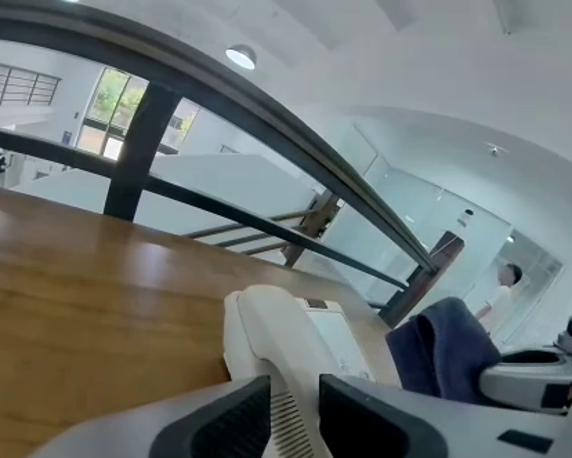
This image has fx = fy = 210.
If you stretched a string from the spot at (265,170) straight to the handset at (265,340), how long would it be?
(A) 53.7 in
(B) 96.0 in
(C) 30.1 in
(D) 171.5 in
B
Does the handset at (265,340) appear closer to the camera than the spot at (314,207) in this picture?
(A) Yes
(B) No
A
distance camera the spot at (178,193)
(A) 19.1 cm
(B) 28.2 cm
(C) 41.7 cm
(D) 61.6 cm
C
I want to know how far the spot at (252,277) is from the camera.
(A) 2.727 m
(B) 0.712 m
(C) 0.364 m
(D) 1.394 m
C
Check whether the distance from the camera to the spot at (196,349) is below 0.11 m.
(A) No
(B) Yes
A
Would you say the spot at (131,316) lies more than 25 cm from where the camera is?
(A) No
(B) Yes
A
